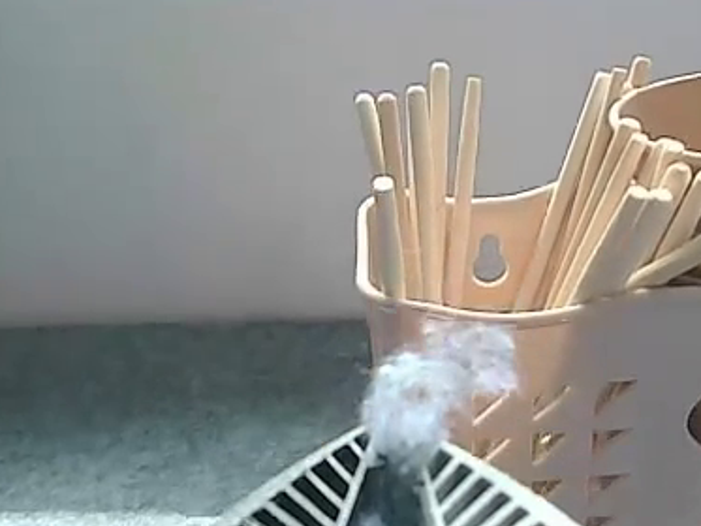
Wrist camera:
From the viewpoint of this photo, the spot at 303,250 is 50.8 cm away.
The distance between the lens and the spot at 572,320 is 20.7 cm.
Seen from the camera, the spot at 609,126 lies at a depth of 24.3 cm.
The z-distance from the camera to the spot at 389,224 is 21.6 cm.
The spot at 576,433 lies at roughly 22.2 cm from the camera.
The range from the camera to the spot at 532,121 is 45.8 cm.
